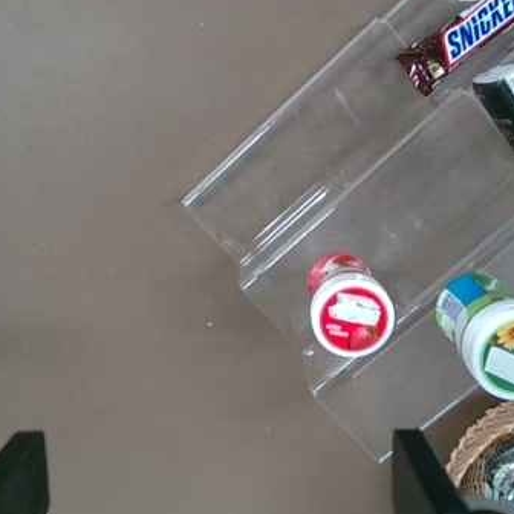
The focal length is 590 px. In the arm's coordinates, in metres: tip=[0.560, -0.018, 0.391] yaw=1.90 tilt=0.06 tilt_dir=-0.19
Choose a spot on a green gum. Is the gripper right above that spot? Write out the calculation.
Green gum: pixel (505, 340)
Where the gripper would land: (263, 212)
Gap right in the picture ≈ 0.138 m
Gap up in the picture ≈ -0.039 m
Picture right, in the arm's axes = (cos(yaw), sin(yaw)) = (cos(1.90), sin(1.90)) = (-0.323, 0.946)
Picture up, in the arm's axes = (-sin(yaw), cos(yaw)) = (-0.946, -0.323)
Move = gap right × picture right + gap up × picture up = 0.138 × (-0.323, 0.946) + (-0.039) × (-0.946, -0.323) = (-0.008, 0.143) m
Target = tip + move = (0.560, -0.018) + (-0.008, 0.143) = (0.552, 0.125) m
Length of the move = √((-0.008)² + 0.143²) = 0.143 m
Lined up (within 0.02 m)? 0.143 ≥ 0.02, so no
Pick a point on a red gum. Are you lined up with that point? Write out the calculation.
Red gum: pixel (352, 308)
Where the gripper would land: (263, 212)
Gap right in the picture ≈ 0.062 m
Gap up in the picture ≈ -0.038 m
Picture right, in the arm's axes = (cos(yaw), sin(yaw)) = (cos(1.90), sin(1.90)) = (-0.323, 0.946)
Picture up, in the arm's axes = (-sin(yaw), cos(yaw)) = (-0.946, -0.323)
Move = gap right × picture right + gap up × picture up = 0.062 × (-0.323, 0.946) + (-0.038) × (-0.946, -0.323) = (0.016, 0.071) m
Target = tip + move = (0.560, -0.018) + (0.016, 0.071) = (0.576, 0.053) m
Length of the move = √(0.016² + 0.071²) = 0.073 m
Lined up (within 0.02 m)? 0.073 ≥ 0.02, so no
